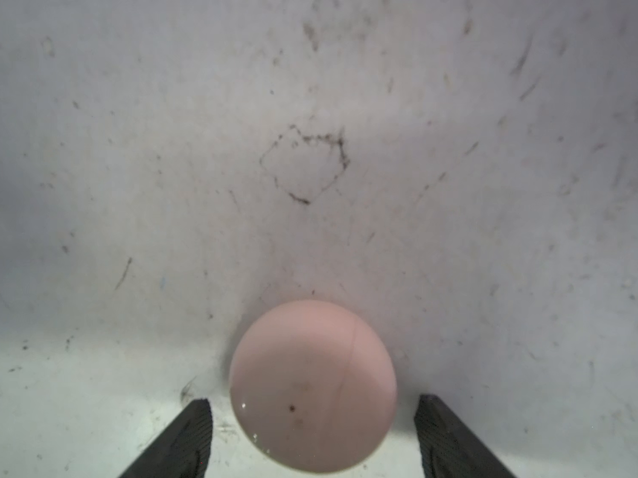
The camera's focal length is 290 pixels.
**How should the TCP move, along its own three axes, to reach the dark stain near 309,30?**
left by 1 mm / up by 102 mm / forward by 29 mm

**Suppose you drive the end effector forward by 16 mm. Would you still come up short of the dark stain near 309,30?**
yes

